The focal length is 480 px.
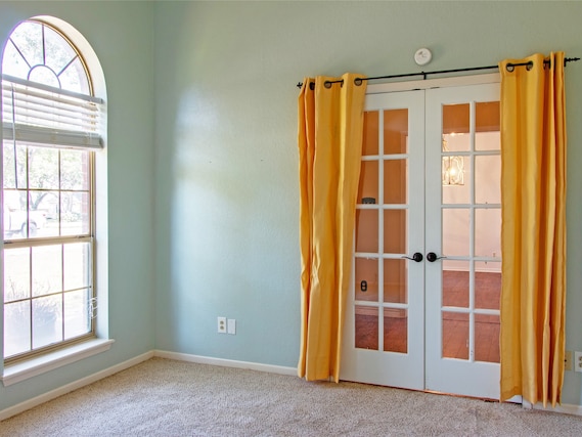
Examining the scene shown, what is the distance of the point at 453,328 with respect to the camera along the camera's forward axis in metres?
3.19

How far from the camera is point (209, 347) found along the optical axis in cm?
386

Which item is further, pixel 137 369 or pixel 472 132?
pixel 137 369

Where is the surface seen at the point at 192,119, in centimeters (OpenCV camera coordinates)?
(-80, -81, 391)

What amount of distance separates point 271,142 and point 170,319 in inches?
67.3

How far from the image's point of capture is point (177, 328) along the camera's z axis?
157 inches

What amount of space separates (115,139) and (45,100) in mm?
577

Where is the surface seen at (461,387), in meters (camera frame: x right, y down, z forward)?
(1.13, 1.11, 3.15)

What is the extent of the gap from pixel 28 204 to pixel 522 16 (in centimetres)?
336

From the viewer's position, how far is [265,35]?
3.65 meters

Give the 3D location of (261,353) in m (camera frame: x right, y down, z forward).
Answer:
(-0.23, 1.04, 3.69)

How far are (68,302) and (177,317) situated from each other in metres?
0.89

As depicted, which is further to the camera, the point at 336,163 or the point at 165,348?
the point at 165,348

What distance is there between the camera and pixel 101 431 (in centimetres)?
271

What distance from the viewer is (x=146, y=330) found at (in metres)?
3.98

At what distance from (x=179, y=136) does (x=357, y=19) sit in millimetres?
1674

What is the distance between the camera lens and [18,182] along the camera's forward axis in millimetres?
3031

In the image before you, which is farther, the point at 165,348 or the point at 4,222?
the point at 165,348

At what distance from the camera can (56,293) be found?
3321mm

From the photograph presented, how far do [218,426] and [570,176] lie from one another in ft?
8.42

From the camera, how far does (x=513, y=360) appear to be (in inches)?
117
